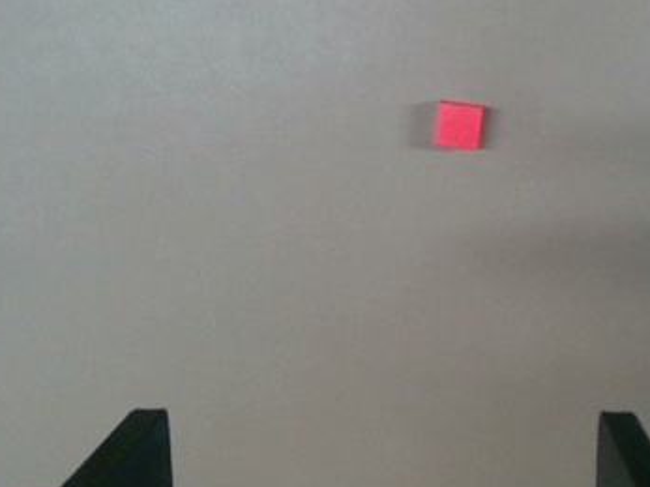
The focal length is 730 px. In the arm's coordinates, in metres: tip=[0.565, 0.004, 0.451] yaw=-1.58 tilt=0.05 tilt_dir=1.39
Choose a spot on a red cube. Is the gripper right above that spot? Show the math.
Red cube: at (459, 126)
Going straight down, the gripper lands at: (443, 214)
Gap right in the image ~ 0.015 m
Gap up in the image ~ 0.074 m
Image right, in the arm's axes = (cos(yaw), sin(yaw)) = (cos(-1.58), sin(-1.58)) = (-0.009, -1.000)
Image up, in the arm's axes = (-sin(yaw), cos(yaw)) = (1.000, -0.009)
Move = gap right * image right + gap up * image up = 0.015 * (-0.009, -1.000) + 0.074 * (1.000, -0.009) = (0.074, -0.016) m
New position = tip + move = (0.565, 0.004) + (0.074, -0.016) = (0.639, -0.012) m
Distance to move = sqrt(0.074**2 + (-0.016)**2) = 0.076 m
Lined up (within 0.02 m)? 0.076 >= 0.02, so no
